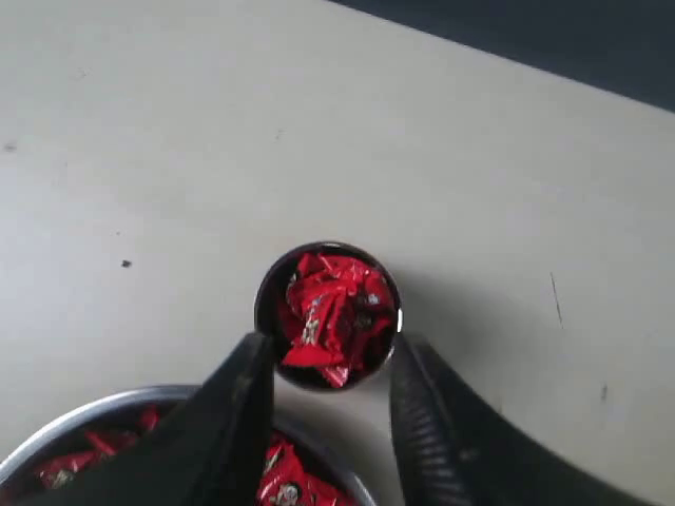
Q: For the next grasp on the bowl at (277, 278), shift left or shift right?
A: Left
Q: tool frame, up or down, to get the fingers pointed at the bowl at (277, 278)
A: Down
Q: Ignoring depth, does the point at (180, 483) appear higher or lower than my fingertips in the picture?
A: Lower
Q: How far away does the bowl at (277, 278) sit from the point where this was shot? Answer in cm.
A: Approximately 23.7 cm
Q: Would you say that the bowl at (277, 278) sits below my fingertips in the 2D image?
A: No
